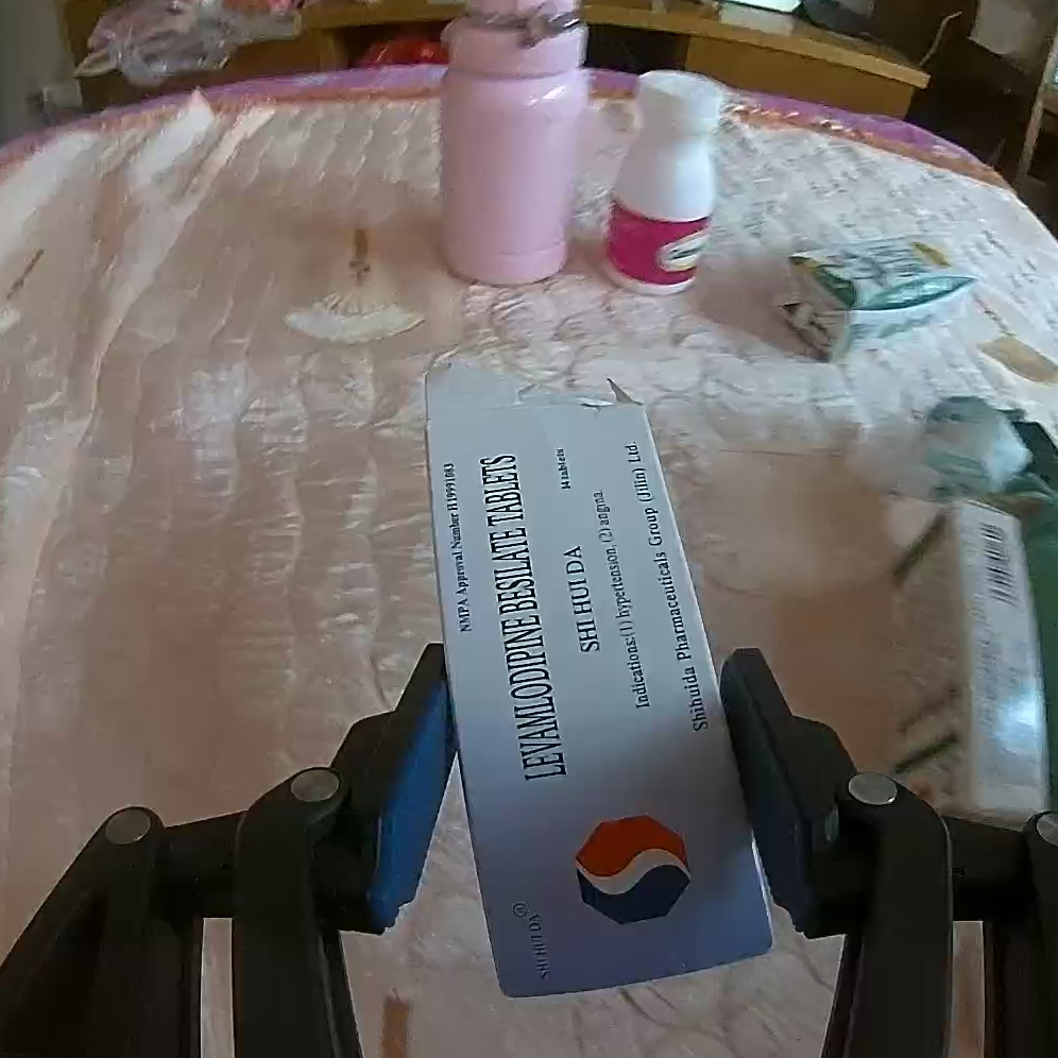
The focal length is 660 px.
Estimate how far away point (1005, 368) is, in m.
0.327
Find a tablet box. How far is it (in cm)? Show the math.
Position in the image: (592, 665)
Edges: (450, 691), (707, 644)
Size in pixels = sqrt((707 - 450)^2 + (691 - 644)^2) = 261 px
Actual size: about 4.4 cm
Distance from the camera = focal length * actual size / size in pixels = 660 * 4.4 / 261 = 11.1 cm
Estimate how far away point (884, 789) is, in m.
0.074
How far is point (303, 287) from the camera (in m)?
0.297
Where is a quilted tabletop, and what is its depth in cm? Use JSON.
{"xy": [124, 474], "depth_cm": 22.0}
